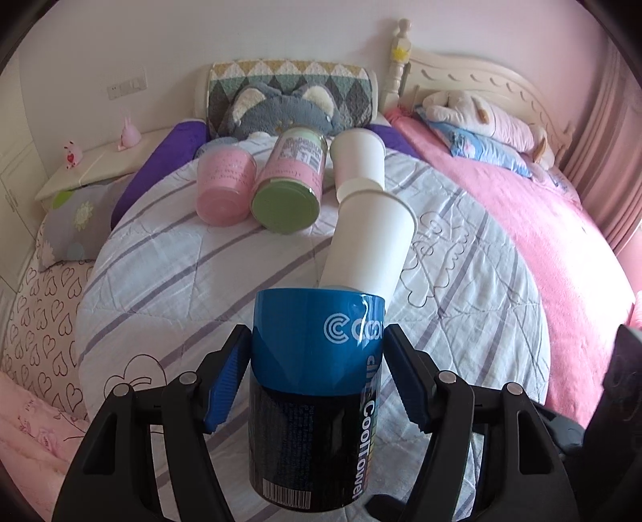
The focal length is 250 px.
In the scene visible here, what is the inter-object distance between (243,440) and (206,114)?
103.6cm

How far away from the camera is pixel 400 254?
18.3 cm

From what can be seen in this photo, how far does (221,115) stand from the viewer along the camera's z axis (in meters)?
0.79

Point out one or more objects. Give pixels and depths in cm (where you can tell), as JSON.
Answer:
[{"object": "pink-and-green canister", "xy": [290, 188], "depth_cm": 20.5}, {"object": "pink blanket", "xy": [533, 224]}, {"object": "white paper cup", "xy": [369, 240], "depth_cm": 17.3}, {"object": "striped quilt", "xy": [192, 273], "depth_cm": 20.1}, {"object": "pink cup", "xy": [225, 188], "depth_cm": 20.7}]

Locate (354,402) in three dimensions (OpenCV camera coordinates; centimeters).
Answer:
(1.6, 5.5, 8.7)

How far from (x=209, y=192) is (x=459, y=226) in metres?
0.30

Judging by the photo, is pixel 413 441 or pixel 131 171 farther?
pixel 131 171

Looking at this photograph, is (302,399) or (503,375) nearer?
(302,399)

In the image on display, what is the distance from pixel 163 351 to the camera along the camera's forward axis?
154 mm

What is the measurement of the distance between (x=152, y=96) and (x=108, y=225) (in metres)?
0.70

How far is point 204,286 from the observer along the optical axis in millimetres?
195

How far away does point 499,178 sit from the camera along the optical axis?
76.3 centimetres

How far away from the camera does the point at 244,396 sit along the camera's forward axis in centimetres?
14.6

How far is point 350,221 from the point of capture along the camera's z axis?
7.26 inches

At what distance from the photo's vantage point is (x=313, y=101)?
2.425ft

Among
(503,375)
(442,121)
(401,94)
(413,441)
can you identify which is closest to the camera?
(413,441)

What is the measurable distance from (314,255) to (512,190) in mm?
987

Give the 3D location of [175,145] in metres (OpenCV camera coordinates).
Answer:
(-0.447, -0.380, 0.631)
